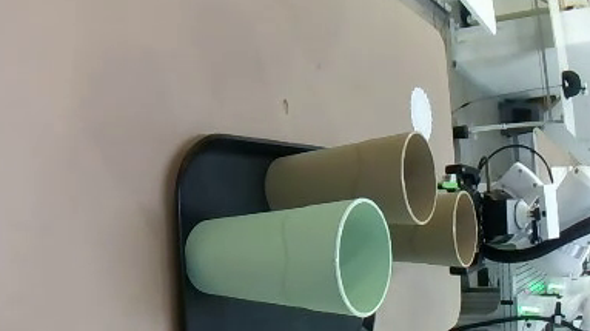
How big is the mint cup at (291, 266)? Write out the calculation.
Physical size ≈ 16.9 cm
Opposite edges: (191, 281), (389, 253)
Size in pixels = √((389 − 191)² + (281 − 253)²) = 200 px
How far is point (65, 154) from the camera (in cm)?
37.0
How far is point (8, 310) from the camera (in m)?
0.323
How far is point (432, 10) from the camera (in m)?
3.646
